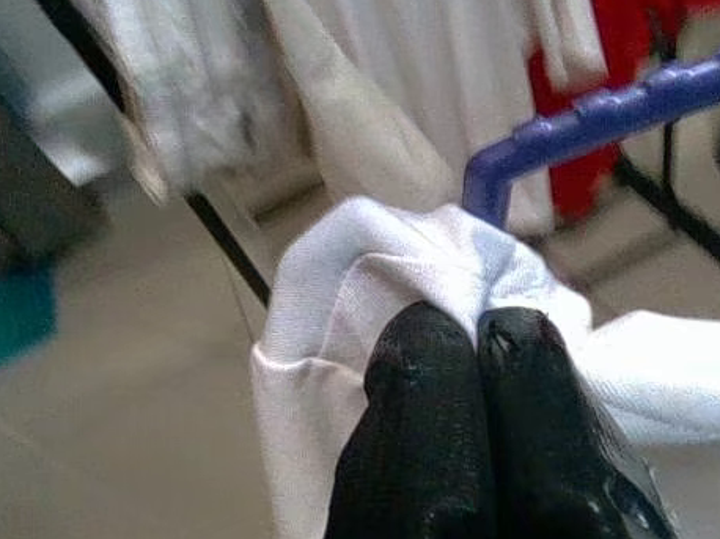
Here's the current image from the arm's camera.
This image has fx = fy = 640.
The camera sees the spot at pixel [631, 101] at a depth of 137 mm.
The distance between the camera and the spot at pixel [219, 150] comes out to 583 mm.
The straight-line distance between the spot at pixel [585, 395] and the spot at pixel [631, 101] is 91 mm.
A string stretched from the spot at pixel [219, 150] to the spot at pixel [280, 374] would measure 493 mm.
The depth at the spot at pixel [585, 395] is 70 mm.
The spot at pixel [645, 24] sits 634 mm from the camera.
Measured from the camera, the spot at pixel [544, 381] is 69 mm away.
